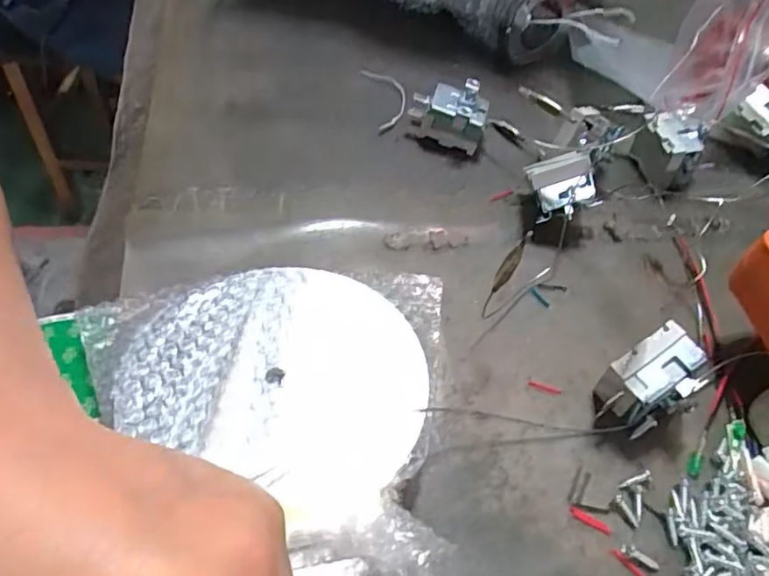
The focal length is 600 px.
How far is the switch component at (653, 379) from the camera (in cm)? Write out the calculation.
Endpoints: (597, 423), (699, 346)
Physical size ~ 5.4 cm
Size in pixels = sqrt((699 - 597)**2 + (423 - 346)**2) = 128 px
Distance = focal length * physical size / size in pixels = 600 * 5.4 / 128 = 25.3 cm
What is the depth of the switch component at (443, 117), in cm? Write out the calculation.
Endpoints: (408, 114), (488, 114)
Physical size ~ 4.8 cm
Size in pixels = 488 - 408 = 80 px
Distance = focal length * physical size / size in pixels = 600 * 4.8 / 80 = 36.0 cm
